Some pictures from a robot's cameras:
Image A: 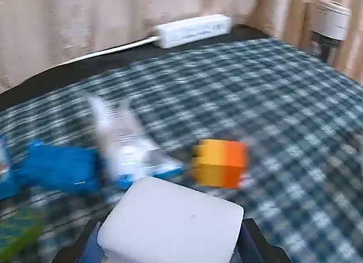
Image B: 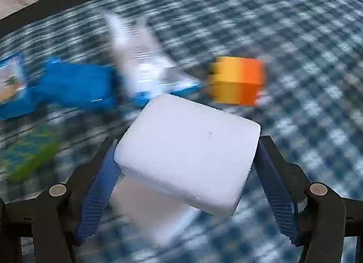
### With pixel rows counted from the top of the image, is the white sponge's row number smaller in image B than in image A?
yes

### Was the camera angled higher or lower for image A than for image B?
higher

